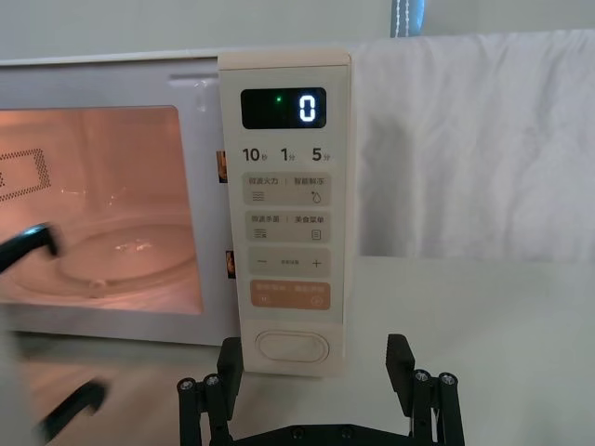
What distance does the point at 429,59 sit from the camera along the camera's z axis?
20.15 inches

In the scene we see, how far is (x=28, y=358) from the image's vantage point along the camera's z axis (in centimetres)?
33.6

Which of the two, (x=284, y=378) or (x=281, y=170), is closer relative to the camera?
(x=281, y=170)

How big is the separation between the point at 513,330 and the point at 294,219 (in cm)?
27.4

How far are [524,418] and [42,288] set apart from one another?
1.445ft

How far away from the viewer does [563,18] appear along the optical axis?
25.45 inches

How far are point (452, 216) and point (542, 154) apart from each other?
151 mm

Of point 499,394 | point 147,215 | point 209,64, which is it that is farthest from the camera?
point 147,215

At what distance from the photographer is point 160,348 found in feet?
1.130

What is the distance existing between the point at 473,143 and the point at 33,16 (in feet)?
3.120

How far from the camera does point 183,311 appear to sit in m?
0.320

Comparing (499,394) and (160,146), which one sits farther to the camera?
(160,146)

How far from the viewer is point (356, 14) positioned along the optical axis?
2.274ft

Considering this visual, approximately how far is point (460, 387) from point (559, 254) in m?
0.409

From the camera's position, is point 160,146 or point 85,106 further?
point 160,146

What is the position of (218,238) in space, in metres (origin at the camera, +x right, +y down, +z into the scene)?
(-0.056, 0.009, 0.261)

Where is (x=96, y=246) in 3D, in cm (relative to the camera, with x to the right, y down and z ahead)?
(-25.3, 2.7, 45.8)

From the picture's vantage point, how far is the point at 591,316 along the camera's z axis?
15.17 inches

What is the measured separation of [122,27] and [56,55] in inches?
7.21

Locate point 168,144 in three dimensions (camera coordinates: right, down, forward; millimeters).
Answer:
(-198, -125, 564)

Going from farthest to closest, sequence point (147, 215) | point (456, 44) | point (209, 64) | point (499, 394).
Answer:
point (147, 215) → point (456, 44) → point (499, 394) → point (209, 64)

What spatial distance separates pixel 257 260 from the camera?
0.855ft

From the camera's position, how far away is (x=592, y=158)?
20.37 inches
